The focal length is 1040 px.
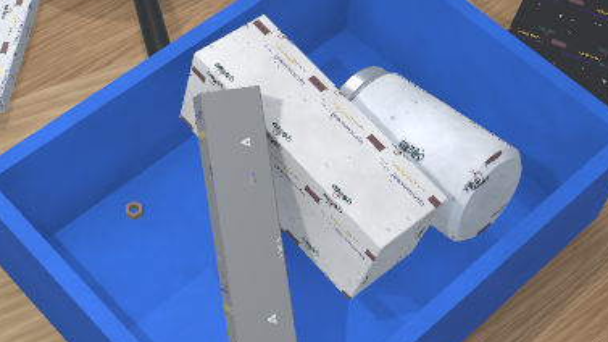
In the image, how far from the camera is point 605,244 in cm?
87.6

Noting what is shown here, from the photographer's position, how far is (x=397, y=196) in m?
0.72

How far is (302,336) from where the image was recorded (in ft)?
2.65

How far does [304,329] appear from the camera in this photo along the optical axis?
81.0 cm

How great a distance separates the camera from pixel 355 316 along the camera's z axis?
0.82 m

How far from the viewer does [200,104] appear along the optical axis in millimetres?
696

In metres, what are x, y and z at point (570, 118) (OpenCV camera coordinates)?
(0.207, -0.040, 0.822)

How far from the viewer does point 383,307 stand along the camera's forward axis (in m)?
0.83

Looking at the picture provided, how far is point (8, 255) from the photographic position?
0.77 metres

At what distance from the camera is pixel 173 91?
833 millimetres
